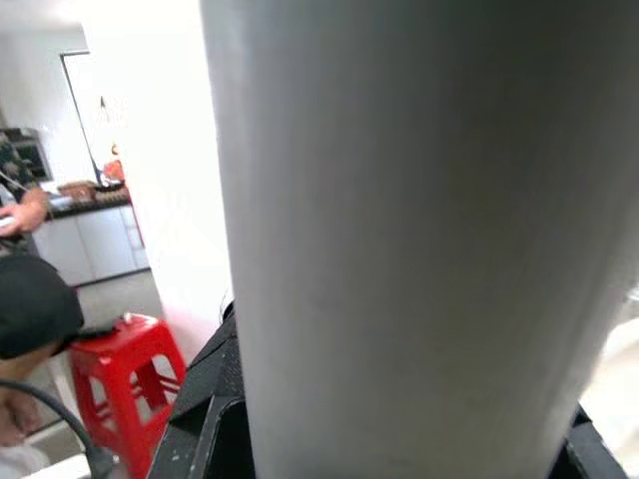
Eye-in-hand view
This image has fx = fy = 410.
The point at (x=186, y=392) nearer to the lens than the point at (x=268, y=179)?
no
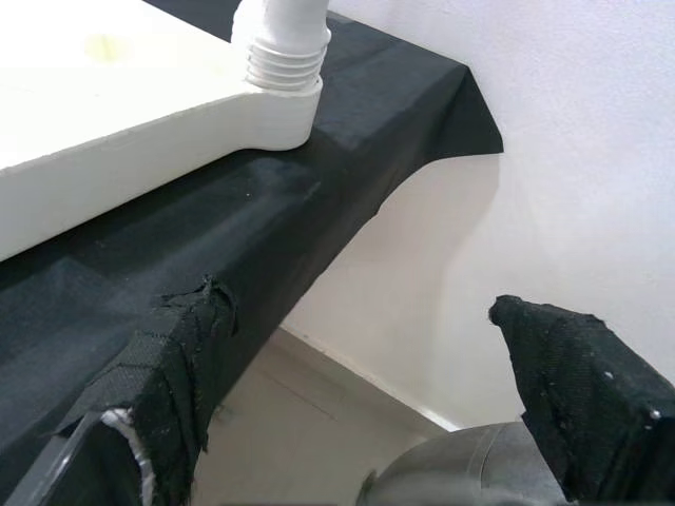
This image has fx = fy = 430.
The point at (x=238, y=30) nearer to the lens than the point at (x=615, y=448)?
no
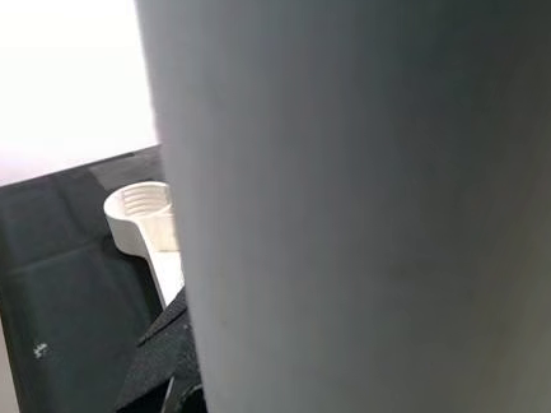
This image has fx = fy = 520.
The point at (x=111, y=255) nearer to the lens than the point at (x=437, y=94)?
no
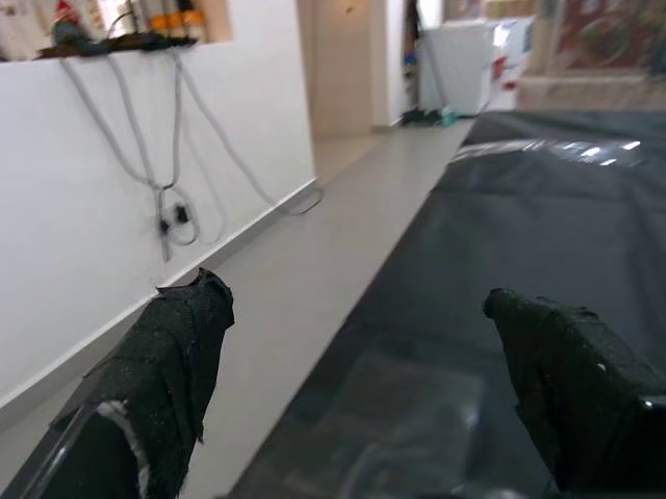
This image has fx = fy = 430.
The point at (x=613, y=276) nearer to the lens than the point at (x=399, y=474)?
no
